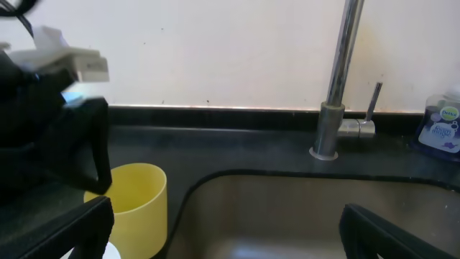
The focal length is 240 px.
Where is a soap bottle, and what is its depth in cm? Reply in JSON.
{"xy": [436, 139], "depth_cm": 40.9}
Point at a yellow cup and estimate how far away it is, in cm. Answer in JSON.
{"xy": [136, 193], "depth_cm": 26.9}
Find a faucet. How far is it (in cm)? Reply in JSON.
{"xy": [336, 126], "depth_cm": 37.9}
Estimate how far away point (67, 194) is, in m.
0.336
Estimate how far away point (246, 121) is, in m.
0.491
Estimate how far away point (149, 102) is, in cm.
50.6
